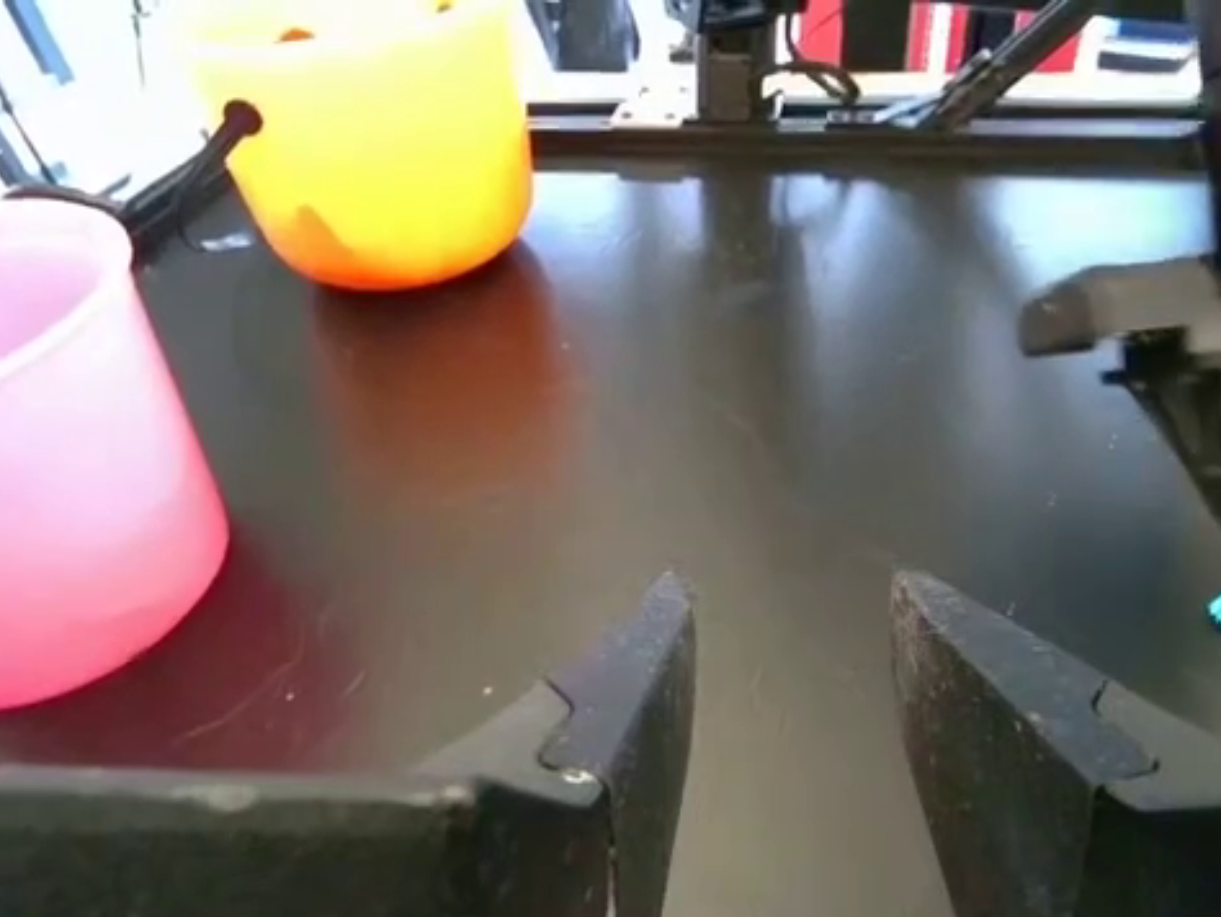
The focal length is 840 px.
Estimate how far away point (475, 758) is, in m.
0.06
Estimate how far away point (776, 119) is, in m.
0.57
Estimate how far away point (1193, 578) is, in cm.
28.6
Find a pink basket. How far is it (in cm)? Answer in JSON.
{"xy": [45, 531], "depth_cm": 23.7}
